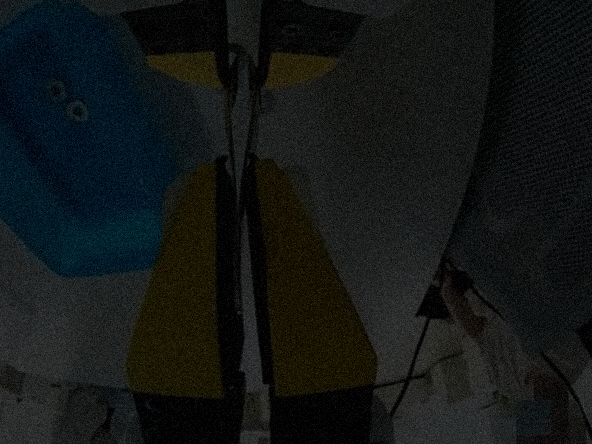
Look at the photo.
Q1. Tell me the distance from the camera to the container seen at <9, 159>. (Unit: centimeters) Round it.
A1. 14cm

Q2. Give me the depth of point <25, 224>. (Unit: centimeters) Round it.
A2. 15cm

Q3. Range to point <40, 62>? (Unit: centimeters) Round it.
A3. 11cm

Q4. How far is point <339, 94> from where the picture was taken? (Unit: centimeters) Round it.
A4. 17cm

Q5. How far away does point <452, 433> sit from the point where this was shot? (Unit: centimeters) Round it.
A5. 306cm

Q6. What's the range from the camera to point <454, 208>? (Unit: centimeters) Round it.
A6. 26cm

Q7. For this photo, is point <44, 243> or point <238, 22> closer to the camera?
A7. point <238, 22>

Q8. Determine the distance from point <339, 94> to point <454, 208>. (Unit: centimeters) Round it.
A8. 16cm

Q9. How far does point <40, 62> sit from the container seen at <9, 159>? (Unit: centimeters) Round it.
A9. 7cm

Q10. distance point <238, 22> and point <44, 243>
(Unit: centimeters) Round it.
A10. 20cm

